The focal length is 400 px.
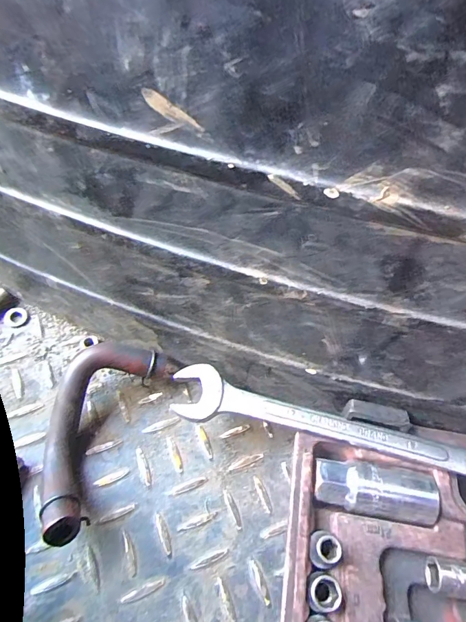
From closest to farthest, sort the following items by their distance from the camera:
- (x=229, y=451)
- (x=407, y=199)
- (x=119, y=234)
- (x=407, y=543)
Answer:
(x=407, y=199) → (x=119, y=234) → (x=407, y=543) → (x=229, y=451)

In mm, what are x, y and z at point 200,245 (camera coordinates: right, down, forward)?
(-15, -29, 179)

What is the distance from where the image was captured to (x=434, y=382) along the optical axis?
20.5 centimetres

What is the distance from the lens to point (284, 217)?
153 millimetres

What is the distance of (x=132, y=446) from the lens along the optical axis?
25.1cm

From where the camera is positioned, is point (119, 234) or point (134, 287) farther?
point (134, 287)

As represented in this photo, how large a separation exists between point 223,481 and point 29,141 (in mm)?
206

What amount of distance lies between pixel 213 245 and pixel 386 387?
0.403 feet

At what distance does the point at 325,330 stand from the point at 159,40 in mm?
135

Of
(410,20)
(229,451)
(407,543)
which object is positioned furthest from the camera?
(229,451)

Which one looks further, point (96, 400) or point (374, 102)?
point (96, 400)

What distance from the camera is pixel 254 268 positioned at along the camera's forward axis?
17.8 cm

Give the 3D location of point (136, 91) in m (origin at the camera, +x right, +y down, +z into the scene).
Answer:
(-0.033, -0.074, 0.136)

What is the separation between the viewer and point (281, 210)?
151mm

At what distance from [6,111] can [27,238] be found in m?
0.080

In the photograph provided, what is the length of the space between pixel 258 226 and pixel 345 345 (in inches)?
3.16

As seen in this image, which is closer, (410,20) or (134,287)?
(410,20)

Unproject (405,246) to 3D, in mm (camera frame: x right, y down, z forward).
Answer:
(64, -24, 148)

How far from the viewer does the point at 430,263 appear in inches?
5.91

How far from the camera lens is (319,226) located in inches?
5.97

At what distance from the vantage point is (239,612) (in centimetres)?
21.0

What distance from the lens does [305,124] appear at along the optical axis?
126mm

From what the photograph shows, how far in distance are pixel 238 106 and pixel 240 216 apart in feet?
0.136
